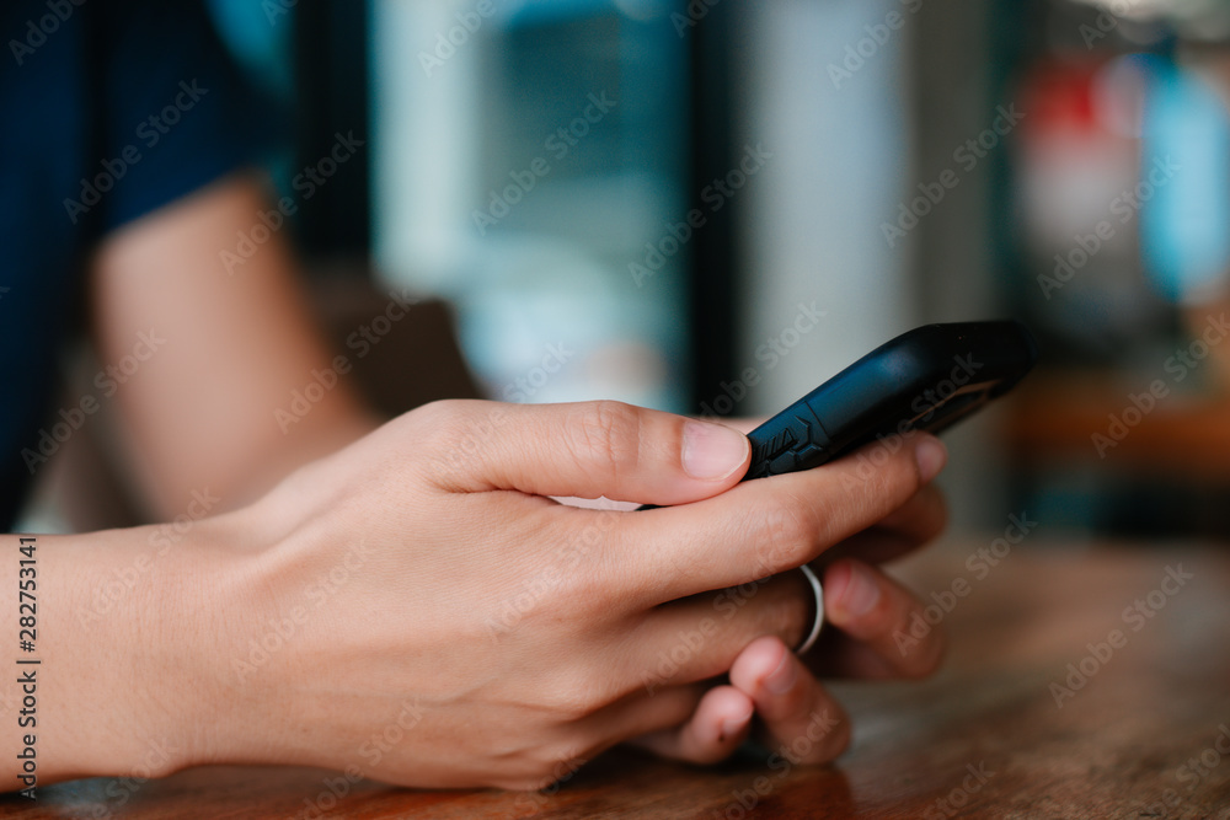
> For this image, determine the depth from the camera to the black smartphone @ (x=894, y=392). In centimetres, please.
28.2 centimetres
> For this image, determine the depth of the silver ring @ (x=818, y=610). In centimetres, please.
34.5 centimetres
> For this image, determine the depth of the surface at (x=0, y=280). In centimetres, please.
44.8 centimetres
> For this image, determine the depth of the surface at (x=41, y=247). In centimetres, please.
45.7 centimetres
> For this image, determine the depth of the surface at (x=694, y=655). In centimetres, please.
31.9 centimetres
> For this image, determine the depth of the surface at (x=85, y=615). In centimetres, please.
30.3 centimetres
